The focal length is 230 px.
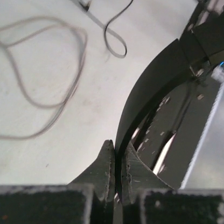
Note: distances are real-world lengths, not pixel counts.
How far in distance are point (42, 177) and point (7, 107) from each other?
13.1 centimetres

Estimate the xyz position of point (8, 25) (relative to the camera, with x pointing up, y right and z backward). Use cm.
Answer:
(15.1, -18.0, -41.5)

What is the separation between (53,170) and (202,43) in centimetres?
36.3

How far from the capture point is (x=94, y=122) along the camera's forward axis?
435mm

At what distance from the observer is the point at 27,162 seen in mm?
387

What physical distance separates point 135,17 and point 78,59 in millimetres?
165

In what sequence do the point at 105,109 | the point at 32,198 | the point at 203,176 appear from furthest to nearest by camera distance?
the point at 203,176, the point at 105,109, the point at 32,198

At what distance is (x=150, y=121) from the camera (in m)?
0.471

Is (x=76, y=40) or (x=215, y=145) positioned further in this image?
(x=215, y=145)

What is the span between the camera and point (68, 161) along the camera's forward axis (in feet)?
1.339

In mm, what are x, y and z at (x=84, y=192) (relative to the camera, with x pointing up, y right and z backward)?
(-12, -4, -35)

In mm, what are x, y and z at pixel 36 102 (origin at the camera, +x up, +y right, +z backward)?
(17, -131, -408)

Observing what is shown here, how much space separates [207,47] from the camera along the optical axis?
0.267 feet

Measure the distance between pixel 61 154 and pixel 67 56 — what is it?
0.180 meters

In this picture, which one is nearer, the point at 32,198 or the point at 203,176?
the point at 32,198

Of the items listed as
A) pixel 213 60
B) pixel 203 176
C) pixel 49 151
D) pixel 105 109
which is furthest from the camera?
pixel 203 176

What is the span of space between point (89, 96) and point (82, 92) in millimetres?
15

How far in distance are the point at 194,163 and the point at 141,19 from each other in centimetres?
33.3

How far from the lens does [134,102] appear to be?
0.334 ft

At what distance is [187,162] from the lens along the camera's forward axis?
0.476m

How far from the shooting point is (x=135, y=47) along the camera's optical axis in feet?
1.608

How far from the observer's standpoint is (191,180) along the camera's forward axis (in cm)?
47.6

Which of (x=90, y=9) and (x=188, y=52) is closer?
(x=188, y=52)
